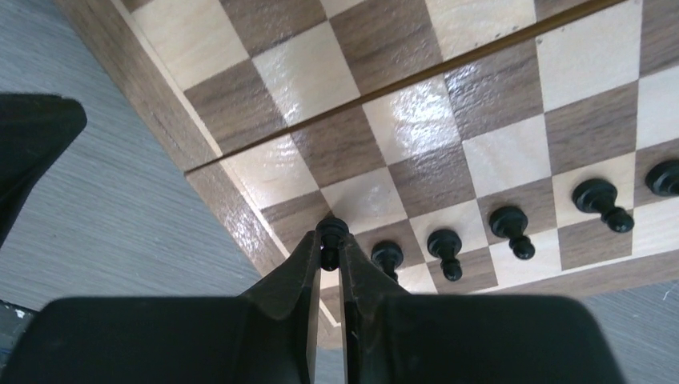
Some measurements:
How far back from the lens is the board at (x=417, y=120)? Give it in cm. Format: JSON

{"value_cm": 13.1}

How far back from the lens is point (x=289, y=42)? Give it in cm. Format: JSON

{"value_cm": 11.9}

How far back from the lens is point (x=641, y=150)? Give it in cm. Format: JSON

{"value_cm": 13.3}

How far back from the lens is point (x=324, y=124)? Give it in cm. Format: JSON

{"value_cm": 13.4}

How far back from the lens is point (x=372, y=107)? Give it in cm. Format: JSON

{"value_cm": 13.0}

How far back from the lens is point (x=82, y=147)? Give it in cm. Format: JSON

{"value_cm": 17.8}

